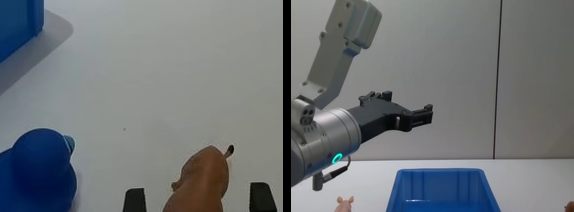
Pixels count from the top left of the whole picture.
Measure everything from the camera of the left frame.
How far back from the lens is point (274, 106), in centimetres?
29.1cm.
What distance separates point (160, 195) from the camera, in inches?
8.9in.
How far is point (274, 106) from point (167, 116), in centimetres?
8.6cm.
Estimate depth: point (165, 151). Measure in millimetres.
249mm.
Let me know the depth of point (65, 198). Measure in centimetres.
19.9cm.
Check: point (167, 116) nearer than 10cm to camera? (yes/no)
No.
